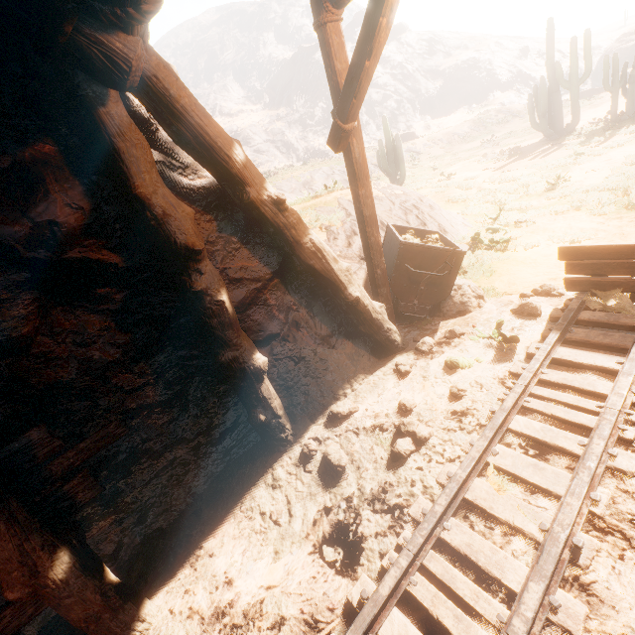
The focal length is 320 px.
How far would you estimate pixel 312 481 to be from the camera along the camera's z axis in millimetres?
3369

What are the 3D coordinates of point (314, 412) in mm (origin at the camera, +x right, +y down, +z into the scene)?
(-44, 1194, 4000)

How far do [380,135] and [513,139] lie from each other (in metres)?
23.0

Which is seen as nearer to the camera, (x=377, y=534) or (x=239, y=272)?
(x=377, y=534)

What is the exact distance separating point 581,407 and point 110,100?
15.4 feet

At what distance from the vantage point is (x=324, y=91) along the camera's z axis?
5009 cm

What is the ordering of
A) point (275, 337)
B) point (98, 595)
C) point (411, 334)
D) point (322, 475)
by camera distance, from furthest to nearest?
1. point (411, 334)
2. point (275, 337)
3. point (322, 475)
4. point (98, 595)

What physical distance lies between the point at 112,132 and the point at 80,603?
3421 millimetres

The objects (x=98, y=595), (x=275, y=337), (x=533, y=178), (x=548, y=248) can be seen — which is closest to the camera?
(x=98, y=595)

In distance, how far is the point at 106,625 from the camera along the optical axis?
243 centimetres

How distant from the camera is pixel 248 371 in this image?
3178 millimetres

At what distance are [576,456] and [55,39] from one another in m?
4.63

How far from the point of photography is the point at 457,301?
5.20 meters

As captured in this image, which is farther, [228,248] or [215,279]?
[228,248]

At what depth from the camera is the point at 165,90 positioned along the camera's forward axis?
2.44m

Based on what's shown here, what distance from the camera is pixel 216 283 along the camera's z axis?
2.90 metres

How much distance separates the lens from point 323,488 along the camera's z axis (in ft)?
10.8

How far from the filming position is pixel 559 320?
3.92 meters

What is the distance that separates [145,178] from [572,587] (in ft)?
13.4

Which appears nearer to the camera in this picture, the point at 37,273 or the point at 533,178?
the point at 37,273

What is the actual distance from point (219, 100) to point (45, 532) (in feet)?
246

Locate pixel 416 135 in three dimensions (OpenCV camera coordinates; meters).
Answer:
(10.07, -18.57, 32.38)

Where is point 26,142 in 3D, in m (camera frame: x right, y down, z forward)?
(-1.99, -1.20, 2.17)
